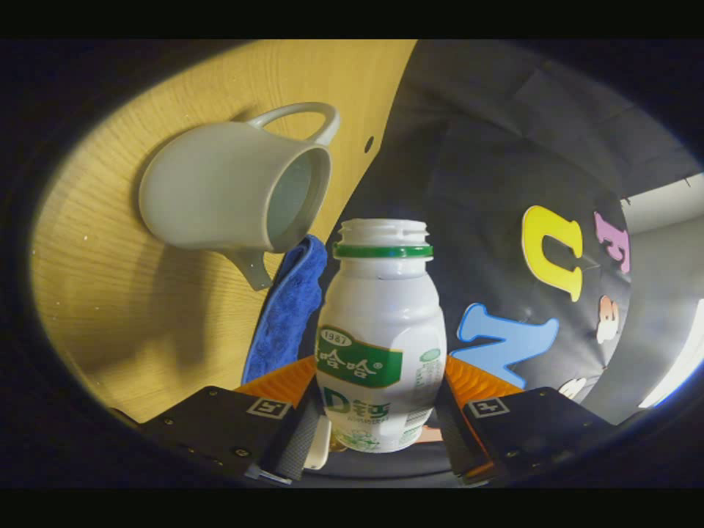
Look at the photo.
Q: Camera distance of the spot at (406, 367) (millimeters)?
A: roughly 77 millimeters
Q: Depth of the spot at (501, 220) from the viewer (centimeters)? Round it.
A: roughly 43 centimeters
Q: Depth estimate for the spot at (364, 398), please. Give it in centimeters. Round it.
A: roughly 8 centimeters
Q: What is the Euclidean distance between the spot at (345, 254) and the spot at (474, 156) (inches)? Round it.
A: roughly 20 inches
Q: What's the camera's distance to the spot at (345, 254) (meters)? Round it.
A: roughly 0.09 meters
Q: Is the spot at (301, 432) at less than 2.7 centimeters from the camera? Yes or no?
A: no
